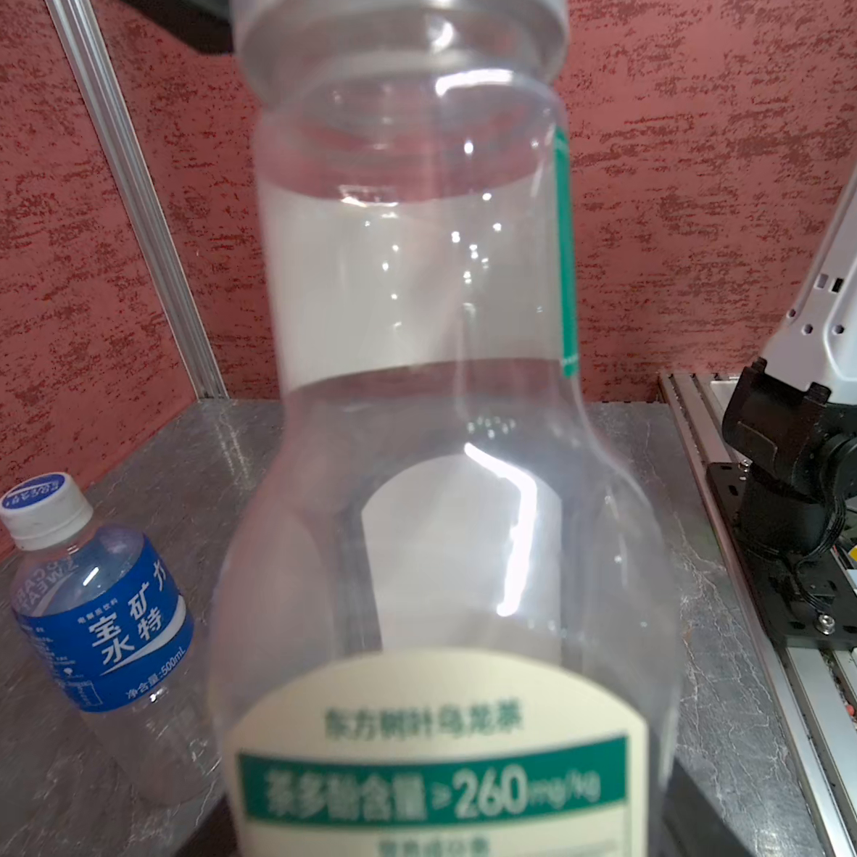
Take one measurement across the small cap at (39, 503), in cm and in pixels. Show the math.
True size ≈ 3.2 cm
Opposite edges: (26, 481), (62, 540)
Apparent size = sqrt((62 - 26)^2 + (540 - 481)^2) = 69 px
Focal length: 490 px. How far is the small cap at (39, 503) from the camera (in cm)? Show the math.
Distance = focal length * true size / apparent size = 490 * 3.2 / 69 = 22.7 cm
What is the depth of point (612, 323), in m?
0.690
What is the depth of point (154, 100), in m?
0.648
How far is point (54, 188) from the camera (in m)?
0.594
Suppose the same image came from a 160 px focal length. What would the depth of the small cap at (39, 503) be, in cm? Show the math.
Distance = focal length * true size / apparent size = 160 * 3.2 / 69 = 7.4 cm
